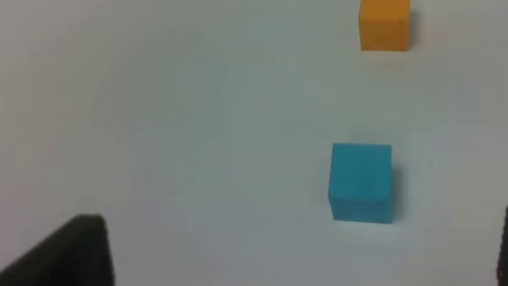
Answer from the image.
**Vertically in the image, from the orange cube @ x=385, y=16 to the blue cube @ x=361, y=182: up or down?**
down

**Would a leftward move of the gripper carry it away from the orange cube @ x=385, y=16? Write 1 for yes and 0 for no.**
1

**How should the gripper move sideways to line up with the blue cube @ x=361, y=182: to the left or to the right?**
right

